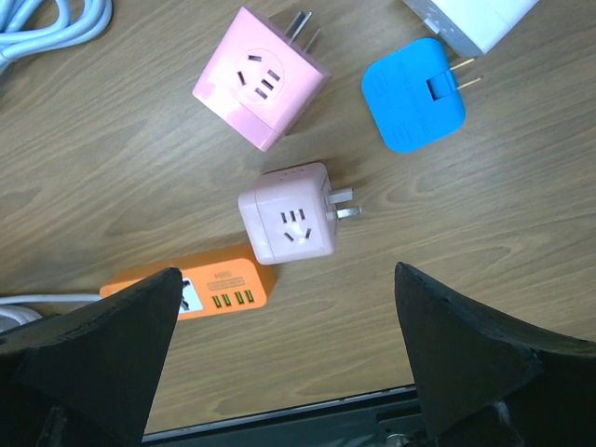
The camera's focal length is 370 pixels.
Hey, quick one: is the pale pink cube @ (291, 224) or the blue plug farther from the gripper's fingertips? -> the blue plug
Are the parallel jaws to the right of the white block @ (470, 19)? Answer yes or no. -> no
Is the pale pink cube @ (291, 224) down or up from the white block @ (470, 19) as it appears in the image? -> down
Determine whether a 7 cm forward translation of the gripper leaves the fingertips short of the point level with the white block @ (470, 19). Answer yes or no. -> yes
